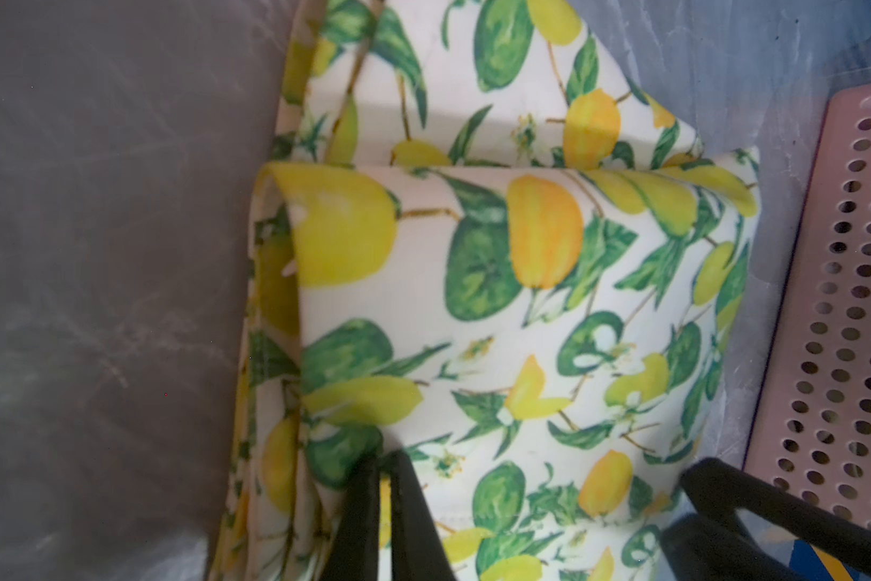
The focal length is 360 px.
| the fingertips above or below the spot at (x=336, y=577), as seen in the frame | Above. |
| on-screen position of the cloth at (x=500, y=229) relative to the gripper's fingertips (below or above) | Above. |
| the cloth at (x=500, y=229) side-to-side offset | 2 centimeters to the right. |
